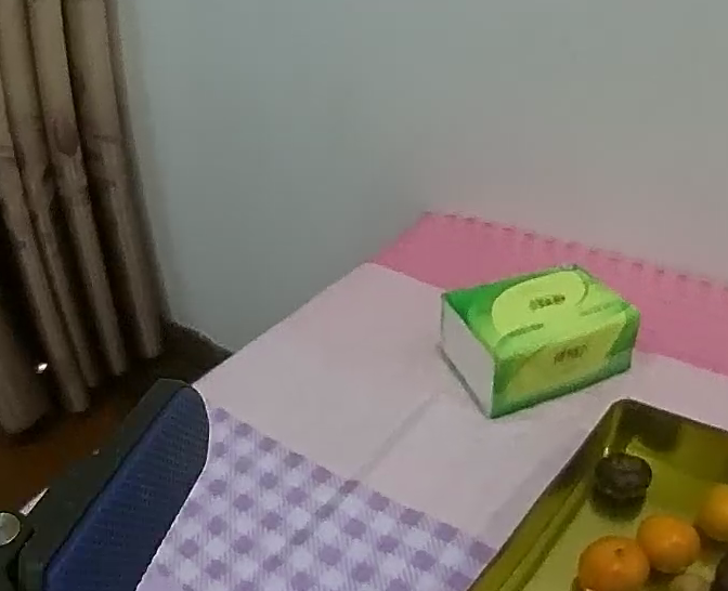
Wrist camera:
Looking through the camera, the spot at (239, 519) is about 43 cm away.
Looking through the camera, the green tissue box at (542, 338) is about 48 cm away.
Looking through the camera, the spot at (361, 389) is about 54 cm away.
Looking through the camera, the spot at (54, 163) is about 107 cm away.
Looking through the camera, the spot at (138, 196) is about 123 cm away.
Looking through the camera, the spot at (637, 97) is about 58 cm away.
